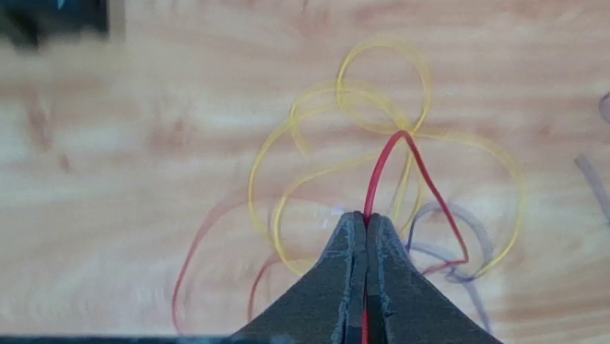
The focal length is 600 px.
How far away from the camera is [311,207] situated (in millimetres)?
426

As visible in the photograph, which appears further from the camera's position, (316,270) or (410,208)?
(410,208)

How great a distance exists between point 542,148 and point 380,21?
0.524 feet

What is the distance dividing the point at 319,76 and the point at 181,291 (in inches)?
7.10

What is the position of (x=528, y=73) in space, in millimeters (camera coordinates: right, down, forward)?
(178, -79, 459)

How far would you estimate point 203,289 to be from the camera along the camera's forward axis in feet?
1.35

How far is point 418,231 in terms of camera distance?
16.86 inches

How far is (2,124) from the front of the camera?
0.42 meters

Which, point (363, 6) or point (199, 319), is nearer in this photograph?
point (199, 319)

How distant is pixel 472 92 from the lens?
452 mm

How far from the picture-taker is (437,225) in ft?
1.41

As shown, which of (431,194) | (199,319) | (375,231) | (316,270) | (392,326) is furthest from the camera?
(431,194)

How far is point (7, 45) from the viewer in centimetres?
43.2

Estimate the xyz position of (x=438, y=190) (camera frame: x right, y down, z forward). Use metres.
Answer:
(0.099, 0.014, 0.435)

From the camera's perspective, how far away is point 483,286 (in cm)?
42.4

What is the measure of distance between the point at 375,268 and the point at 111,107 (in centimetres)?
36.0

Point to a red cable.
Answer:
(377,172)

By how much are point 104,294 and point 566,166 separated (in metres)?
0.34
